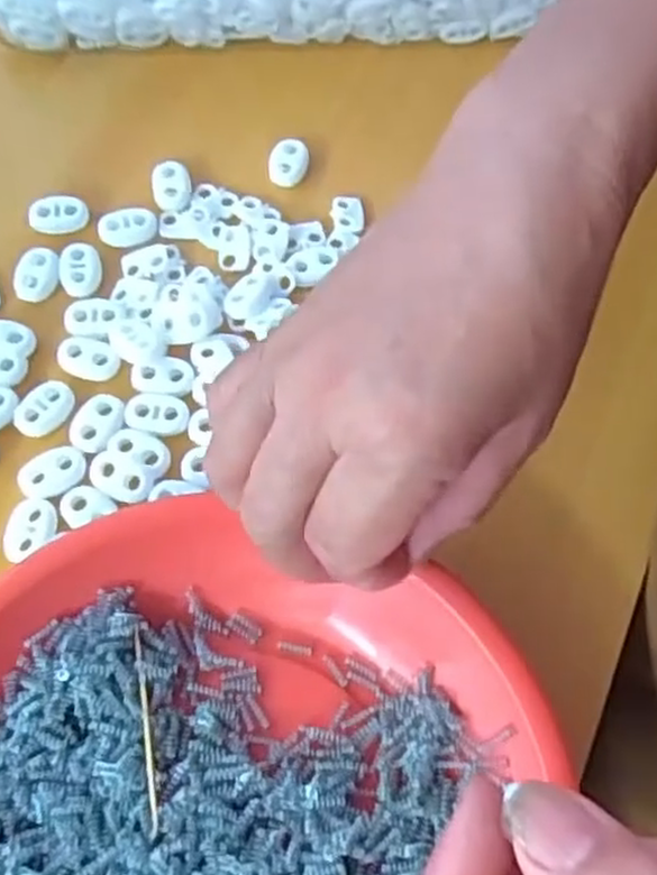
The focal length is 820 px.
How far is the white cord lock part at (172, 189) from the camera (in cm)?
33.0
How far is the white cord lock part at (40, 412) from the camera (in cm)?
28.9
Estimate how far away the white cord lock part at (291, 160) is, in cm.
33.9
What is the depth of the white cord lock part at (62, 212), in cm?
32.2
